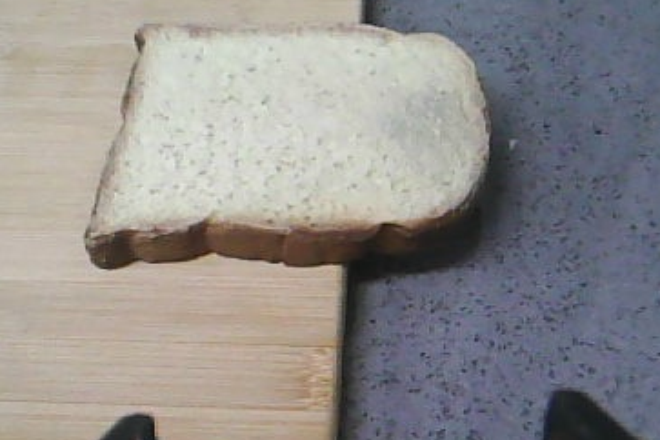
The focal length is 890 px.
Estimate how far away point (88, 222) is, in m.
0.326
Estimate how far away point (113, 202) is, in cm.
30.8
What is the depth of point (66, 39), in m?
0.388
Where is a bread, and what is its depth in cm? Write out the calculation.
Pixel: (330, 142)
Endpoints: (111, 146), (488, 146)
Size in the image = 488 - 111 = 377 px
True size ~ 13.6 cm
Depth = focal length * true size / size in the image = 890 * 13.6 / 377 = 32.1 cm
